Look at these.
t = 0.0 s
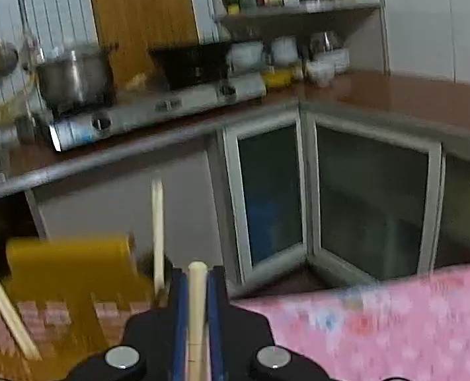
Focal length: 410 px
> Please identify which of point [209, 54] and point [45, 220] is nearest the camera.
point [45, 220]
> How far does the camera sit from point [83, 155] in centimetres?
102.5 centimeters
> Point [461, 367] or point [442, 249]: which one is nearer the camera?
point [461, 367]
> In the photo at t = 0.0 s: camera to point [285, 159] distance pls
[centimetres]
139.2 centimeters
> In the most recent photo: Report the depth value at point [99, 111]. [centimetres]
107.8 centimeters
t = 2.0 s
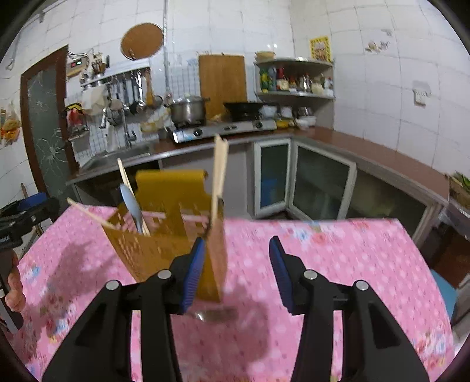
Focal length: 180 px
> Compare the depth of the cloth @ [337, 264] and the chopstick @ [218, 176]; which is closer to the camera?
the chopstick
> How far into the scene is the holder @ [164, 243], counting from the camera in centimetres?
17.5 centimeters
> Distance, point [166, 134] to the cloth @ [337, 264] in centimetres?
136.7 centimeters
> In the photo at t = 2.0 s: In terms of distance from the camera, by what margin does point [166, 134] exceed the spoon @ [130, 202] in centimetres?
105.5 centimeters
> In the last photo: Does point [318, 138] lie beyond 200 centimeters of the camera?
no
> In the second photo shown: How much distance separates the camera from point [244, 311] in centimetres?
21.1 centimeters
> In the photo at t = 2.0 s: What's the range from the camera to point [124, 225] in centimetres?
22.3 centimeters
